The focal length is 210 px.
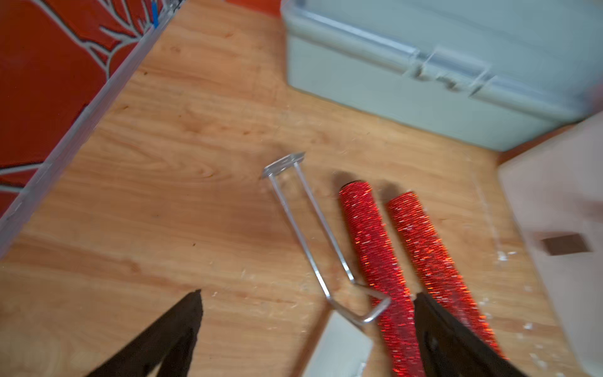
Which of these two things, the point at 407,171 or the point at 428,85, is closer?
the point at 428,85

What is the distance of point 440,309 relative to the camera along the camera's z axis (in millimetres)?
78

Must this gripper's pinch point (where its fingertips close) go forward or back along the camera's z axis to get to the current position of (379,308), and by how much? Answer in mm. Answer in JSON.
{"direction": "forward", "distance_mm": 87}

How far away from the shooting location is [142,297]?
8.10 inches

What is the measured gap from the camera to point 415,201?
0.897 ft

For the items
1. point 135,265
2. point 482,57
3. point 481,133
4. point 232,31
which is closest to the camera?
point 135,265

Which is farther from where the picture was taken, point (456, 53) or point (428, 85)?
point (428, 85)

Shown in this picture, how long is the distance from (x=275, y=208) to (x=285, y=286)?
0.085 metres

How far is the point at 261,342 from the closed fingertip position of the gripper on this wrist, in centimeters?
15.5

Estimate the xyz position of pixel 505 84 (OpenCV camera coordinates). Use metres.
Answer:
(0.239, -0.108, 0.249)

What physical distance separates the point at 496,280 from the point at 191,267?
0.379 meters

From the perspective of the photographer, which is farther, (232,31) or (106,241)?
(232,31)

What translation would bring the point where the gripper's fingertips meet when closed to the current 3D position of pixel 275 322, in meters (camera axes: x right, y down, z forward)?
(-0.029, 0.084, 0.122)

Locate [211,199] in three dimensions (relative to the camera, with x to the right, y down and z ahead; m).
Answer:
(-0.112, 0.019, 0.256)

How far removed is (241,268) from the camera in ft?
0.758

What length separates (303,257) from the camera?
248 mm

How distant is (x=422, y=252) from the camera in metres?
0.253

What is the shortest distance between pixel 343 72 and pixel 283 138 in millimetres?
117

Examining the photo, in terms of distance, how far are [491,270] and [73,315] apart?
18.50 inches

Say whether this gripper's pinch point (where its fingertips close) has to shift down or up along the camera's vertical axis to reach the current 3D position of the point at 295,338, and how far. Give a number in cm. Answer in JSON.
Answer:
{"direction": "down", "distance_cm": 9.8}

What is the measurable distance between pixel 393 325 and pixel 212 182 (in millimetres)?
249

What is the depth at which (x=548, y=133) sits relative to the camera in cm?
29.8

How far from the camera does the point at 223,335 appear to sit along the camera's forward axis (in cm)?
20.5

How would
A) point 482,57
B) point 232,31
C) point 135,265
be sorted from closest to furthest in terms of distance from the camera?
point 135,265 < point 482,57 < point 232,31

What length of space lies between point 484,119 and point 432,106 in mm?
74

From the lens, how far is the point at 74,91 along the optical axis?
0.275 m

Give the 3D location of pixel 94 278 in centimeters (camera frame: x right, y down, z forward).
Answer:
(-20.5, 8.7, 20.5)
